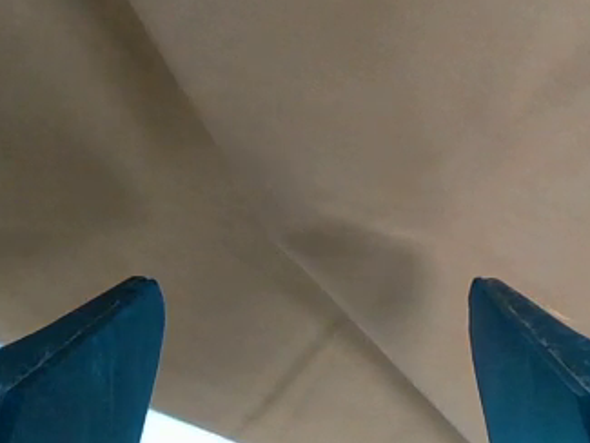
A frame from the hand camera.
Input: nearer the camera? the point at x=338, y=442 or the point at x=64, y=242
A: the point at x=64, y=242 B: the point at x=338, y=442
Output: A: the point at x=64, y=242
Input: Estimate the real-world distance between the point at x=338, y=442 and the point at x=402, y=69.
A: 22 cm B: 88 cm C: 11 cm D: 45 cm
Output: C: 11 cm
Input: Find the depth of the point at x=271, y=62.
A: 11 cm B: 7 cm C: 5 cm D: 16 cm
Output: D: 16 cm
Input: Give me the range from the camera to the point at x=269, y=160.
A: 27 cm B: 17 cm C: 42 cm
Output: B: 17 cm
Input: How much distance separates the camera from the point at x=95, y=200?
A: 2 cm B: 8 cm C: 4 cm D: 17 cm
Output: D: 17 cm
